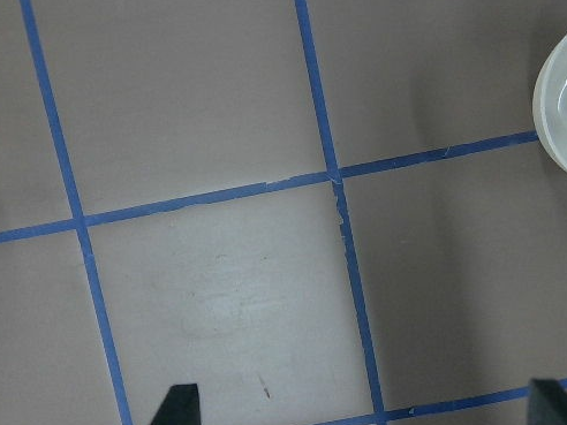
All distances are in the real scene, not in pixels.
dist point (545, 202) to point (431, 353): 7 inches
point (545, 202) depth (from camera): 19 inches
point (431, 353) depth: 20 inches
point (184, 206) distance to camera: 20 inches
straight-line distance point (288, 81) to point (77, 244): 10 inches
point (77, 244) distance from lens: 20 inches
